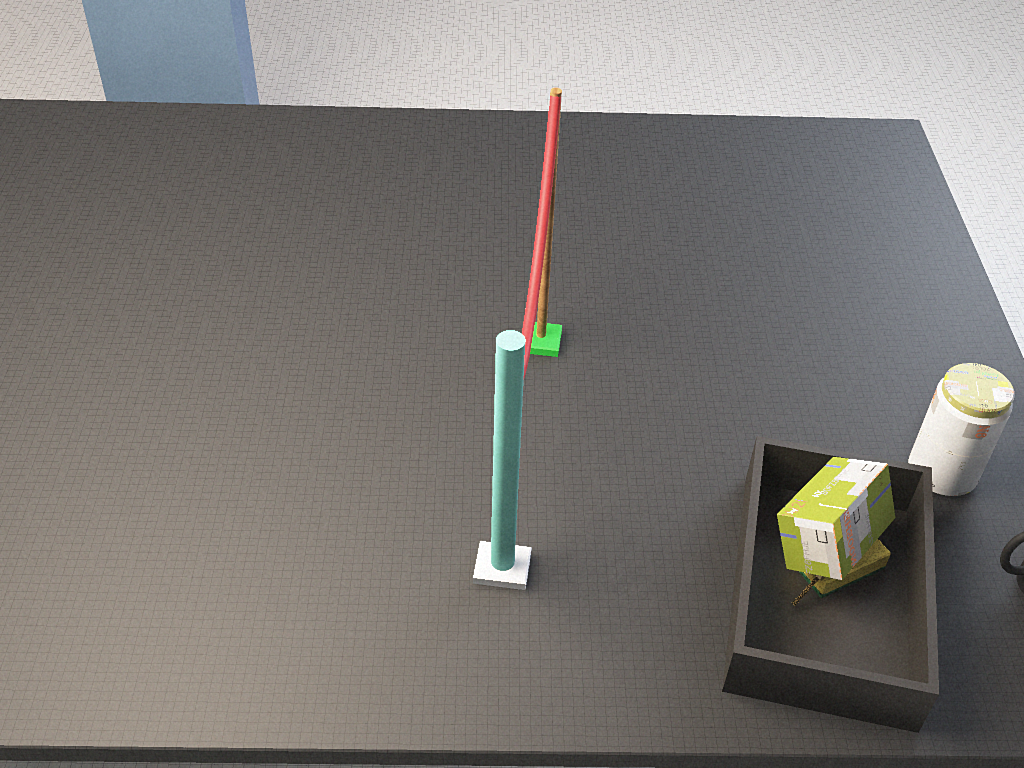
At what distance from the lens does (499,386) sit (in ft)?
3.673

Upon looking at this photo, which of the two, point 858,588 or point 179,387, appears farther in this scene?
point 179,387

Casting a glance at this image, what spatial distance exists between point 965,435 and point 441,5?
2.795 meters

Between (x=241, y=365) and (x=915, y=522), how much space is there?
0.857 m

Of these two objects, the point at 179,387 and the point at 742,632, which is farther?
the point at 179,387

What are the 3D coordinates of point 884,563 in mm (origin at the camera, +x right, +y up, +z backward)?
(419, -202, -1340)

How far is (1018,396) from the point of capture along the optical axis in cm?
155.8

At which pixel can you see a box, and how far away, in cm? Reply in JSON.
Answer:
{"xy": [836, 517], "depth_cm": 124.2}

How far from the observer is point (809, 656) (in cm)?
126.9

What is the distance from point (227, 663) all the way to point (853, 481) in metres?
0.697

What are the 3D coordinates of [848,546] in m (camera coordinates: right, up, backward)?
(0.356, -0.172, -1.263)

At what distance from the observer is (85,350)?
5.152ft

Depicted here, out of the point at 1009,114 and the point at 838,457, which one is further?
the point at 1009,114

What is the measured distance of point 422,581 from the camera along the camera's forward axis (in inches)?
52.23

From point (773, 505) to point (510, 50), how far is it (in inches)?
96.58

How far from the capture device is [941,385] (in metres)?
1.376

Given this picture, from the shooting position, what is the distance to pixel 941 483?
141.7 centimetres

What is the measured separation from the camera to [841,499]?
4.173ft
